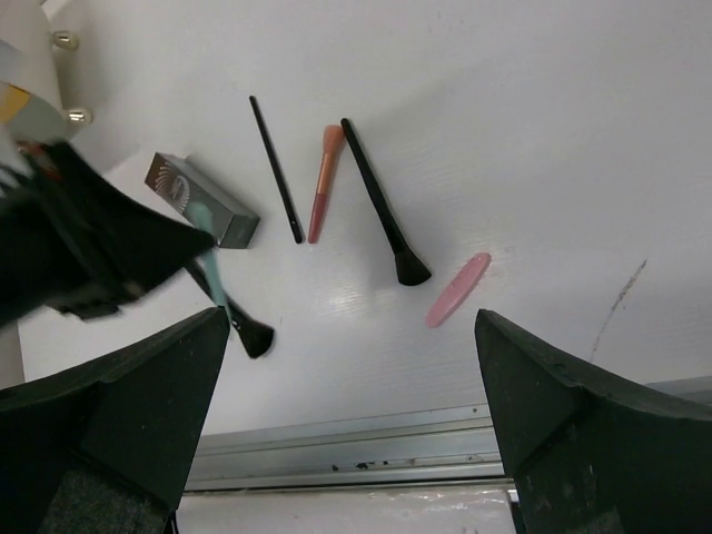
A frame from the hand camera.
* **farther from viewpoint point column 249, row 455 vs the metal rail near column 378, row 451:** point column 249, row 455
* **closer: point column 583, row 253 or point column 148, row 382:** point column 148, row 382
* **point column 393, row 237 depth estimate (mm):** 391
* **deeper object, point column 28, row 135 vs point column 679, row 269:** point column 28, row 135
